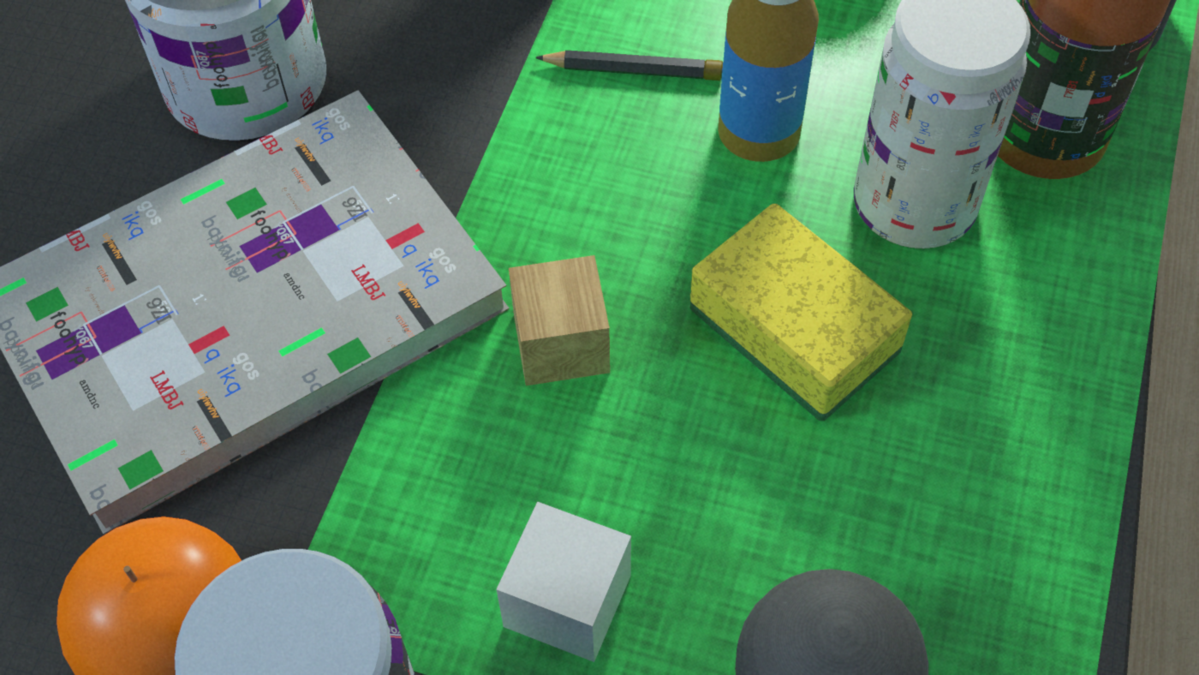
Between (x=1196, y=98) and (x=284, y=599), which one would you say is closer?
(x=284, y=599)

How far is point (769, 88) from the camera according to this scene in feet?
2.37

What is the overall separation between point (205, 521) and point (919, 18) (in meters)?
0.38

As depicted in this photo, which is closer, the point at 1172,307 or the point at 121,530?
the point at 121,530

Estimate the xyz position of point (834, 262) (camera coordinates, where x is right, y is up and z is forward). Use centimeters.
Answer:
(10.7, 3.4, 69.6)

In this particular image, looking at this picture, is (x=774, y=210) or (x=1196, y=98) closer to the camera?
(x=774, y=210)

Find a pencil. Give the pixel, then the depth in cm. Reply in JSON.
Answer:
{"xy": [636, 64], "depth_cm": 79.3}

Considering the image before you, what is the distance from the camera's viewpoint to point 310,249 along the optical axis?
72.1 cm

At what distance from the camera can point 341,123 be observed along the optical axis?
76.0 cm

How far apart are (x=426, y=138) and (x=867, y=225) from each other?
0.23 m

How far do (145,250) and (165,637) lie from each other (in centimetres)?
21.7

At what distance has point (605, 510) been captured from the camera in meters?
0.67

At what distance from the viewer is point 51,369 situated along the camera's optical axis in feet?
2.26

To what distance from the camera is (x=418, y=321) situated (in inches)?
27.52

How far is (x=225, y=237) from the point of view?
2.378ft

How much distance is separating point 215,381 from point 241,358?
0.61 inches

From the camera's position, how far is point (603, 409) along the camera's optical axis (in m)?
0.70

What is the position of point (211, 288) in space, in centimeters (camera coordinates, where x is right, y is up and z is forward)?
(-18.0, 2.3, 71.0)
